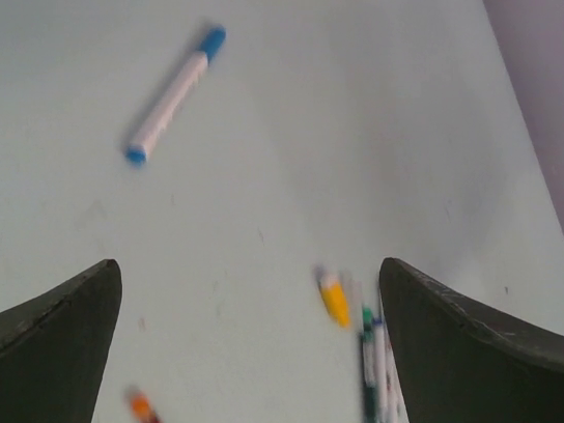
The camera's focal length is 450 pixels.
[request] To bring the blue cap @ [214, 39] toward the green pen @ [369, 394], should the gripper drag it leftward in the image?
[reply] No.
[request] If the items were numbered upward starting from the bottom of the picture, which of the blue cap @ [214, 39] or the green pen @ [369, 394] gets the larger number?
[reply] The blue cap.
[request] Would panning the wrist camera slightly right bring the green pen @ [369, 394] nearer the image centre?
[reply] Yes.
